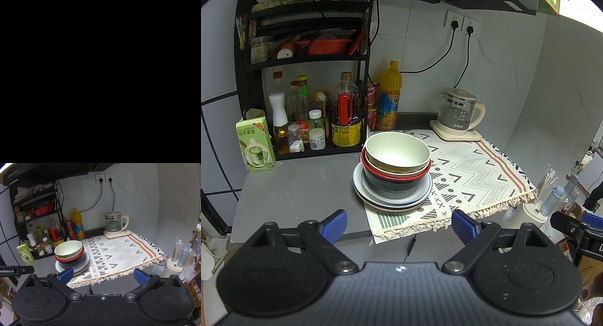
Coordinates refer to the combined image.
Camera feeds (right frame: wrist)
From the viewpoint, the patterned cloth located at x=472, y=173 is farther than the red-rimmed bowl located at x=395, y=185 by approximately 209 millimetres.
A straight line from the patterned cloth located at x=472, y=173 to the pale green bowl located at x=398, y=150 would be 288 millimetres long.
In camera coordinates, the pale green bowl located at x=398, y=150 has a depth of 481 millimetres.
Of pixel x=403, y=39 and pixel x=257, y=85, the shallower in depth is pixel x=257, y=85.
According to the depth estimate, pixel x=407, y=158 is 478 millimetres from the camera.
